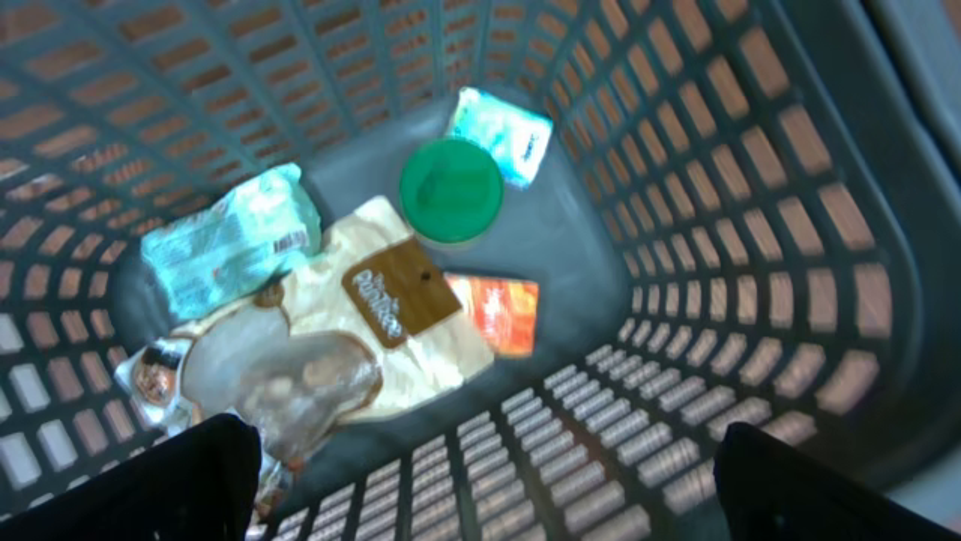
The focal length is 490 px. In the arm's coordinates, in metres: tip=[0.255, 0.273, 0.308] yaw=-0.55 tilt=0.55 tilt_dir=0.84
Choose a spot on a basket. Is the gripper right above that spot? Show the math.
Basket: at (729, 230)
Spot straight below the gripper: (441, 351)
Offset right in the picture ≈ 0.145 m
Offset up in the picture ≈ 0.070 m
Picture right, in the arm's axes = (cos(yaw), sin(yaw)) = (cos(-0.55), sin(-0.55)) = (0.853, -0.523)
Picture up, in the arm's axes = (-sin(yaw), cos(yaw)) = (0.523, 0.853)
Move = offset right * picture right + offset up * picture up = 0.145 * (0.853, -0.523) + 0.070 * (0.523, 0.853) = (0.160, -0.016) m
Goal = tip + move = (0.255, 0.273) + (0.160, -0.016) = (0.415, 0.257) m
Length of the move = sqrt(0.160^2 + (-0.016)^2) = 0.161 m
Lined up (within 0.02 m)? 0.161 >= 0.02, so no
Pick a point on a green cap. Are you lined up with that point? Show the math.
Green cap: at (452, 181)
Spot straight below the gripper: (441, 351)
Offset right in the picture ≈ 0.004 m
Offset up in the picture ≈ 0.109 m
Picture right, in the arm's axes = (cos(yaw), sin(yaw)) = (cos(-0.55), sin(-0.55)) = (0.853, -0.523)
Picture up, in the arm's axes = (-sin(yaw), cos(yaw)) = (0.523, 0.853)
Move = offset right * picture right + offset up * picture up = 0.004 * (0.853, -0.523) + 0.109 * (0.523, 0.853) = (0.060, 0.091) m
Goal = tip + move = (0.255, 0.273) + (0.060, 0.091) = (0.315, 0.364) m
Length of the move = sqrt(0.060^2 + 0.091^2) = 0.109 m
Lined up (within 0.02 m)? 0.109 >= 0.02, so no
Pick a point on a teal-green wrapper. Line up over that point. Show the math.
Teal-green wrapper: at (248, 239)
Spot straight below the gripper: (441, 351)
Offset right in the picture ≈ -0.139 m
Offset up in the picture ≈ 0.077 m
Picture right, in the arm's axes = (cos(yaw), sin(yaw)) = (cos(-0.55), sin(-0.55)) = (0.853, -0.523)
Picture up, in the arm's axes = (-sin(yaw), cos(yaw)) = (0.523, 0.853)
Move = offset right * picture right + offset up * picture up = -0.139 * (0.853, -0.523) + 0.077 * (0.523, 0.853) = (-0.078, 0.138) m
Goal = tip + move = (0.255, 0.273) + (-0.078, 0.138) = (0.177, 0.411) m
Length of the move = sqrt((-0.078)^2 + 0.138^2) = 0.159 m
Lined up before moving (within 0.02 m)? 0.159 >= 0.02, so no
